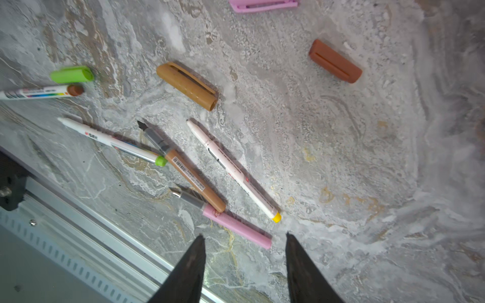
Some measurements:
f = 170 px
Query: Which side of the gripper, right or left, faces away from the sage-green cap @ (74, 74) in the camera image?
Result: right
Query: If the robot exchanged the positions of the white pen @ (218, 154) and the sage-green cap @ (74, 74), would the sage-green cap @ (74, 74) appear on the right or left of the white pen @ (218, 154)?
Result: right
